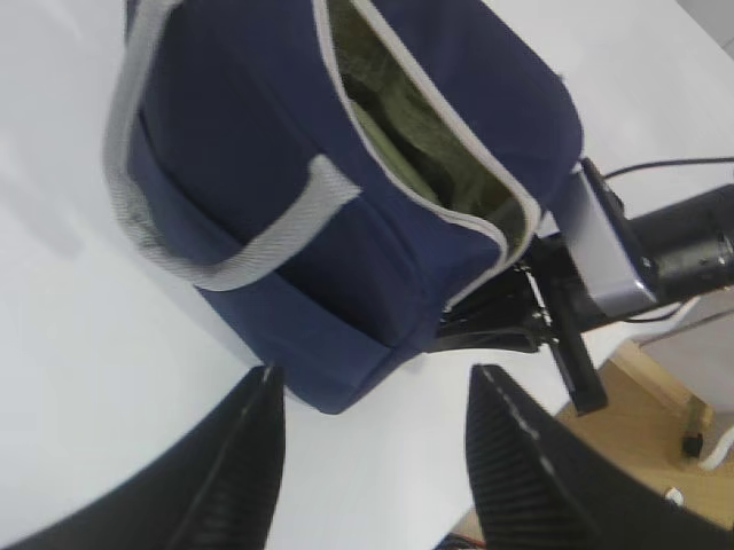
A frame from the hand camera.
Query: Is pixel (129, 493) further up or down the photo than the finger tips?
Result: down
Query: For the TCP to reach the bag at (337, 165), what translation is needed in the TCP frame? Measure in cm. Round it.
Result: 1 left; 3 up; 10 forward
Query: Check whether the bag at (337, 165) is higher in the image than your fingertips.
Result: yes
